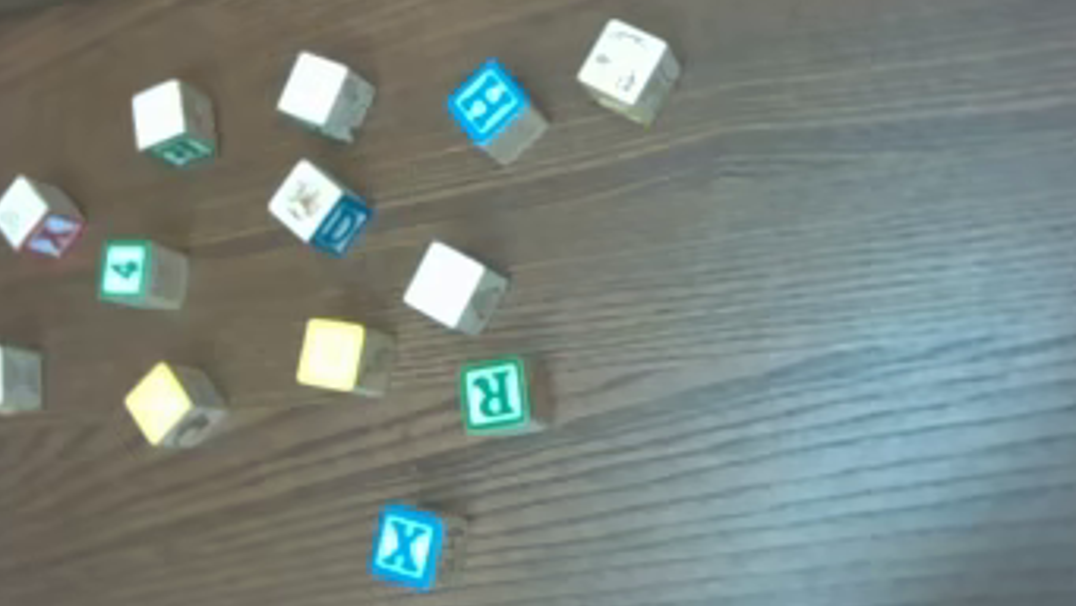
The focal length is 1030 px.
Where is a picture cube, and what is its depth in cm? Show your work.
Location: (459, 288)
Edge pixels: (417, 271), (490, 308)
Size in pixels = √((490 - 417)² + (308 - 271)²) = 82 px
Real size ≈ 3.6 cm
Distance from the camera = focal length · real size / size in pixels = 1030 · 3.6 / 82 = 45.2 cm
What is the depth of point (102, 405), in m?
0.55
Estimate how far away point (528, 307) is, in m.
0.47
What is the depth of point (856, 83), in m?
0.43
